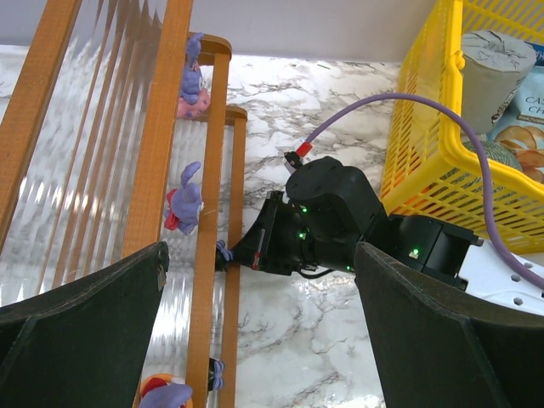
**What's the z-distance of point (476,83) from the camera? Roughly is fine.**
454 mm

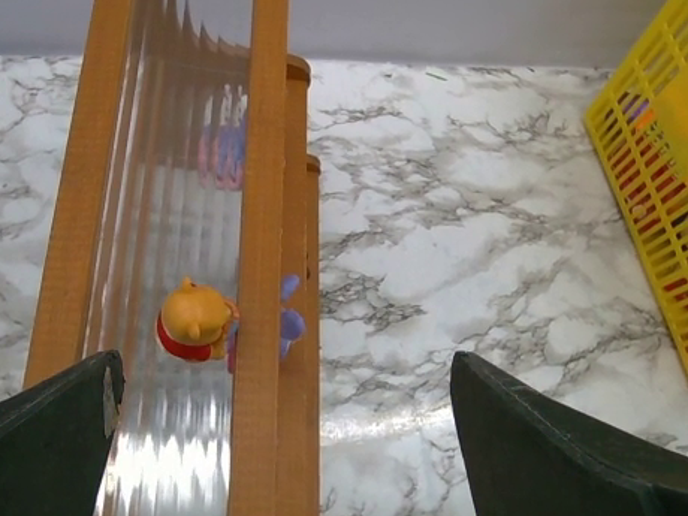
**What's the z-distance of point (183,26) from the camera? Roughly is fine.**
329 mm

